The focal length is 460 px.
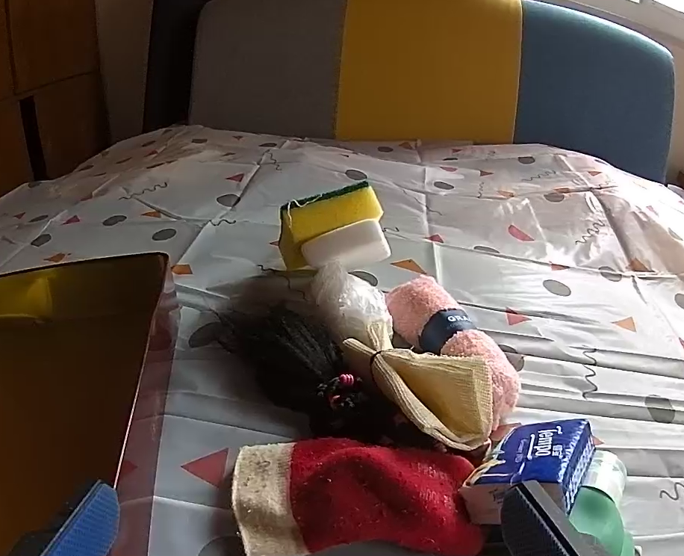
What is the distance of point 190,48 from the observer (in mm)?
1056

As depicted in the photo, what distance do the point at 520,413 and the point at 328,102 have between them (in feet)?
2.730

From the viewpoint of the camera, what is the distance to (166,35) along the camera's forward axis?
40.99 inches

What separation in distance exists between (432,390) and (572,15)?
0.965 m

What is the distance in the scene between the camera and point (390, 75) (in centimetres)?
90.4

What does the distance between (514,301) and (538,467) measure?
231mm

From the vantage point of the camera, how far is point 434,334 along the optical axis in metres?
0.297

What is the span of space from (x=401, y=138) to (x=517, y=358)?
707mm

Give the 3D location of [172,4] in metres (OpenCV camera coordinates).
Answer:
(-0.428, -0.754, 1.014)

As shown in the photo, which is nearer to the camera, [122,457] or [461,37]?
[122,457]

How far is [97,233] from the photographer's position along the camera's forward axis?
1.582ft

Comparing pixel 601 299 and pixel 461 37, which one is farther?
pixel 461 37

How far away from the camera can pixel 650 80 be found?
0.764m

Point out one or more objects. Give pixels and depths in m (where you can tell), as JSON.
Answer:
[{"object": "clear crinkled bag", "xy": [346, 297]}, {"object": "blue tissue pack", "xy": [537, 461], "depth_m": 0.188}, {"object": "dark band", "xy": [451, 326]}, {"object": "cream cloth bow", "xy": [432, 390], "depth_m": 0.221}, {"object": "yellow-and-green sponge", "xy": [331, 214], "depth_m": 0.322}, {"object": "cream cuff", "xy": [265, 505], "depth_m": 0.191}]

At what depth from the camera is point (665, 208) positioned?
553 mm

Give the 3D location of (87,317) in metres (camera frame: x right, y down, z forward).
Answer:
(-0.207, 0.027, 0.334)

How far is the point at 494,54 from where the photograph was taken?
840mm

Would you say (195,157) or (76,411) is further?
(195,157)
